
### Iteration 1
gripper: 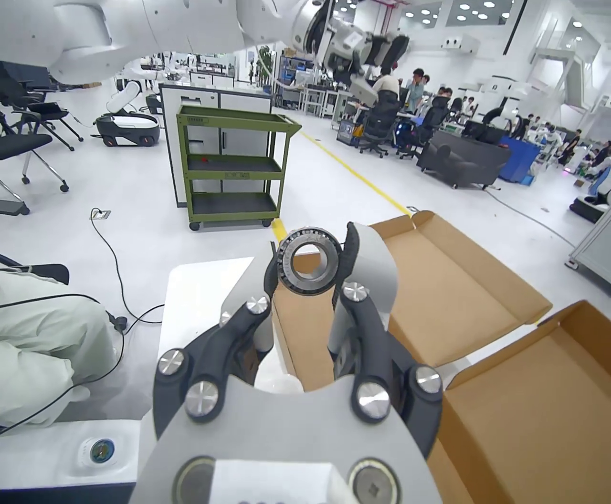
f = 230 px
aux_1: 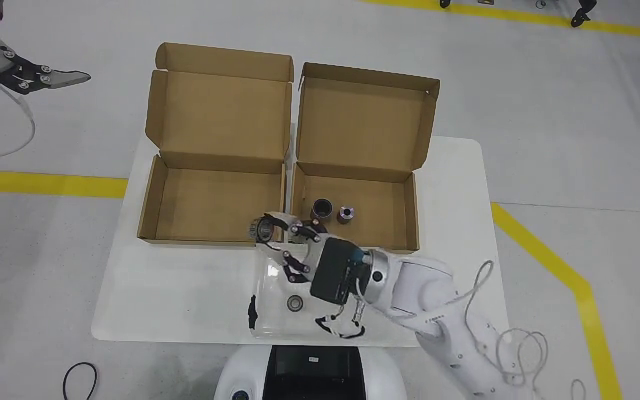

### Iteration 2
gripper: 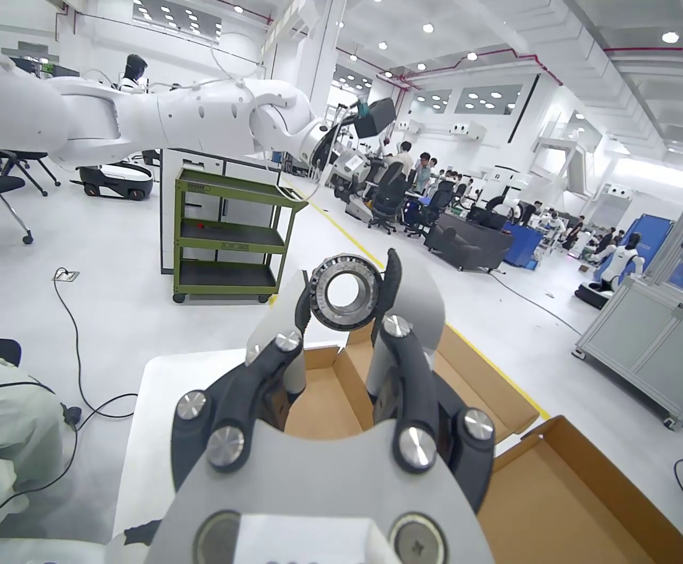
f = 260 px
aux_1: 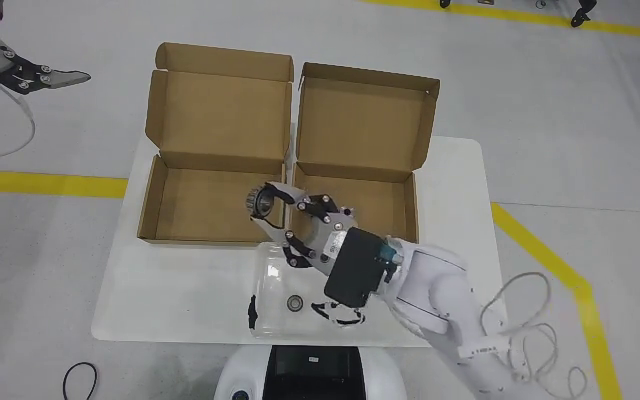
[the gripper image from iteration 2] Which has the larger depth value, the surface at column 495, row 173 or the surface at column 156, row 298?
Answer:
the surface at column 495, row 173
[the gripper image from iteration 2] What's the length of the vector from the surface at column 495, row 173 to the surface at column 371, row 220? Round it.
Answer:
around 6 ft
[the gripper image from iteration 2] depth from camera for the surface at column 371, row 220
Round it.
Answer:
around 13 ft
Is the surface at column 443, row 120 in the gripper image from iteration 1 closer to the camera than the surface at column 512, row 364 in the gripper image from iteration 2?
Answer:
no
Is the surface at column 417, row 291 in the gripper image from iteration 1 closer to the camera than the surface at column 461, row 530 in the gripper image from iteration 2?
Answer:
no
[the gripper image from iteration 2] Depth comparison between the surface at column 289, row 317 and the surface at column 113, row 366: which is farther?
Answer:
the surface at column 113, row 366
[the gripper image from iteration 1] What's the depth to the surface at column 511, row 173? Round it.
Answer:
around 10 ft
